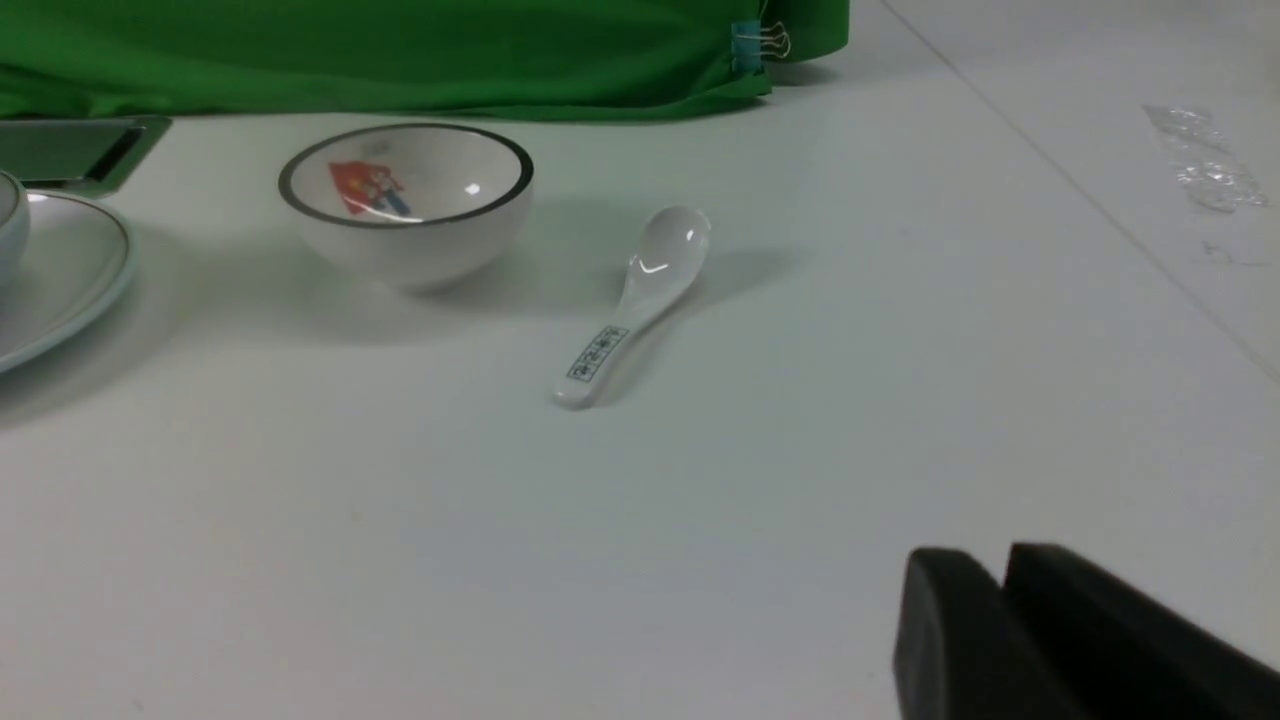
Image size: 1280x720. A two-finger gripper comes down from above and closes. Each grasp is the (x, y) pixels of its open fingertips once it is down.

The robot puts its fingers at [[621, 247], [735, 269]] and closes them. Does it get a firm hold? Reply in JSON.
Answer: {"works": true}

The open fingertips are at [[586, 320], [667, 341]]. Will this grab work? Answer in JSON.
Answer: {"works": true}

